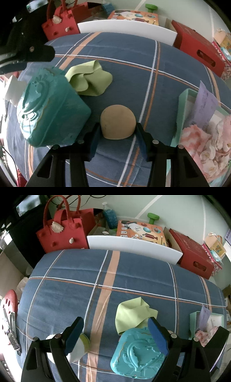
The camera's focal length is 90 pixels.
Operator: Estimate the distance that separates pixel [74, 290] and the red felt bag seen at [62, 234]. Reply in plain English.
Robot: I get 0.292 m.
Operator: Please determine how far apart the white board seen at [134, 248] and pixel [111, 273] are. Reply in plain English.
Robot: roughly 0.154 m
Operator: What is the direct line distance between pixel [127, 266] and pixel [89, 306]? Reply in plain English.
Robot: About 0.159 m, straight-line.
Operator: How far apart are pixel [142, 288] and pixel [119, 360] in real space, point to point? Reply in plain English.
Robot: approx 0.183 m
